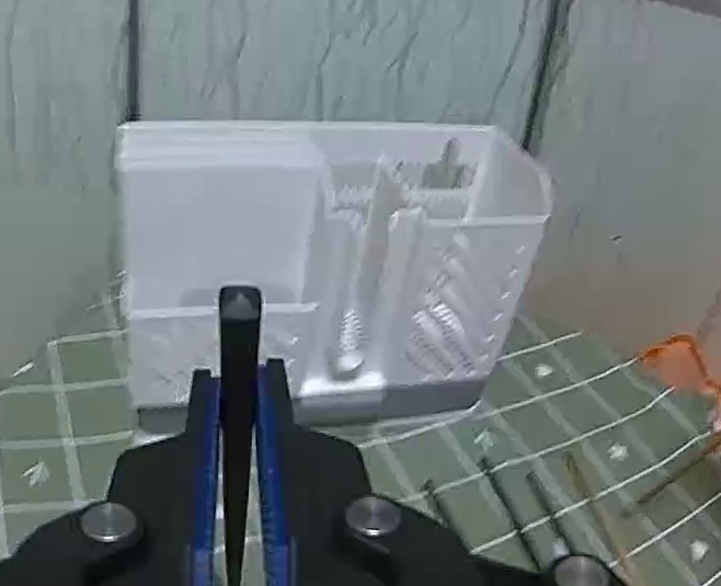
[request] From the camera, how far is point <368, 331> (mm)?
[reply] About 398 millimeters from the camera.
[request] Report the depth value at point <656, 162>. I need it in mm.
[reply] It's about 808 millimeters away.
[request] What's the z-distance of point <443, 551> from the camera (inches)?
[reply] That's 3.1 inches.
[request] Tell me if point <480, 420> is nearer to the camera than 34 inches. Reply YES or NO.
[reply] YES
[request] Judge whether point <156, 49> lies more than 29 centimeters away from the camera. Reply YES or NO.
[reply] YES
